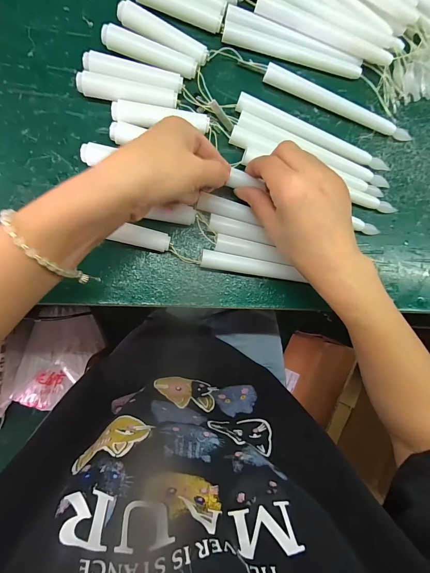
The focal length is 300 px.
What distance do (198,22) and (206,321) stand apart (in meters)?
0.38

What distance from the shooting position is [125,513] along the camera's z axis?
0.20 metres

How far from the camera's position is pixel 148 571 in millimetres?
170

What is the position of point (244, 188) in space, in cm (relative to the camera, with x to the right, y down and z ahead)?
(2.6, -8.8, 26.7)

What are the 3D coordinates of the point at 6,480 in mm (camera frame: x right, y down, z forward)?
(-146, 136, 210)

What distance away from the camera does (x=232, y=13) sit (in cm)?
28.7

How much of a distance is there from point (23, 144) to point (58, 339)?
735mm

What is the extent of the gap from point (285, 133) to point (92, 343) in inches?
31.94

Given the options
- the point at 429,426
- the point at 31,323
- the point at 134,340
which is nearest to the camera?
the point at 429,426

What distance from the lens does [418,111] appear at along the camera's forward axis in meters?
0.33

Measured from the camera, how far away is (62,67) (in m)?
0.28

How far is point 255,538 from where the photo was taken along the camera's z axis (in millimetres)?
205

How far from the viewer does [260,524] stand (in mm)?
215

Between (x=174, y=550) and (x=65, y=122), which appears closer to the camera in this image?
(x=174, y=550)

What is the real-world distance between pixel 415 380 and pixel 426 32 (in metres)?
0.35

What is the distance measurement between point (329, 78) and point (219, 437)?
1.296ft

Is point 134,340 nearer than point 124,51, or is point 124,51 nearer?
point 124,51

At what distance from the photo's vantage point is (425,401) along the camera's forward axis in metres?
0.26

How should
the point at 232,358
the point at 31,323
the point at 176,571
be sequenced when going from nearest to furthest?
the point at 176,571 < the point at 232,358 < the point at 31,323

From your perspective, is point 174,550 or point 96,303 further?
point 96,303

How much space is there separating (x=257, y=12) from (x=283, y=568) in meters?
0.45

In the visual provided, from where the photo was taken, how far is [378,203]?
30.8 cm

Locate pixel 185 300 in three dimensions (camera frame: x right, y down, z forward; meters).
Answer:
(-0.028, 0.013, 0.286)
